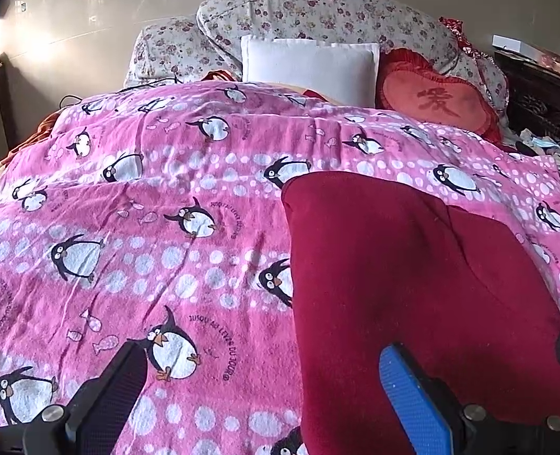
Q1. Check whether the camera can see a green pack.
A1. Nope.

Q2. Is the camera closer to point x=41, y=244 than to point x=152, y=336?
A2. Nope.

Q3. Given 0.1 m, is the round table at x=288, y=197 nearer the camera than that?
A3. I can't spot any round table.

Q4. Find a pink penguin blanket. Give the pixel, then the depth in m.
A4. x=141, y=249, 0.261 m

